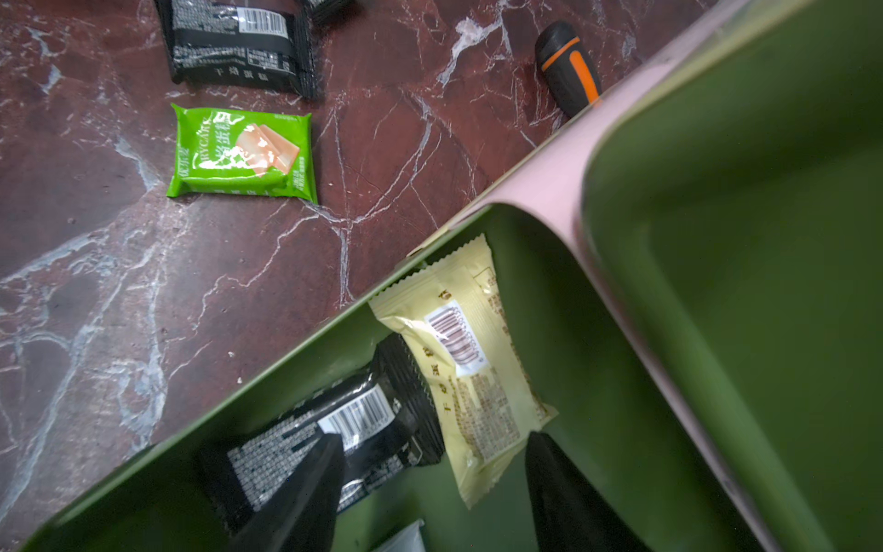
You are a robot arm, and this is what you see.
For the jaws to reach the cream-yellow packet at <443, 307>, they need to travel 0.3 cm to the right, 2.3 cm up and 3.9 cm forward.
